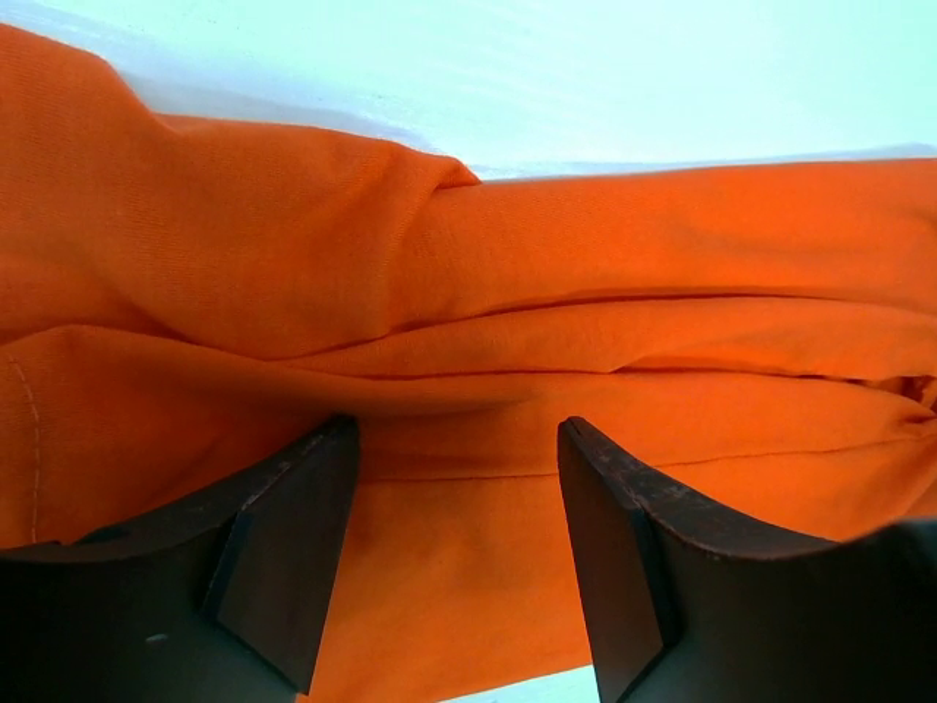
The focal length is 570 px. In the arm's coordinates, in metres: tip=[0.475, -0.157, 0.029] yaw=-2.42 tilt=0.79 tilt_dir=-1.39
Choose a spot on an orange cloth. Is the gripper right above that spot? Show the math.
Orange cloth: at (220, 284)
Where the gripper would land: (445, 418)
Error right in the image ≈ -0.051 m
Error up in the image ≈ 0.039 m
Image right, in the arm's axes = (cos(yaw), sin(yaw)) = (cos(-2.42), sin(-2.42)) = (-0.751, -0.661)
Image up, in the arm's axes = (-sin(yaw), cos(yaw)) = (0.661, -0.751)
Move = error right * image right + error up * image up = -0.051 * (-0.751, -0.661) + 0.039 * (0.661, -0.751) = (0.064, 0.004) m
Target = tip + move = (0.475, -0.157) + (0.064, 0.004) = (0.539, -0.153) m
Length of the move = sqrt(0.064^2 + 0.004^2) = 0.064 m
Lined up (within 0.02 m)? 0.064 >= 0.02, so no
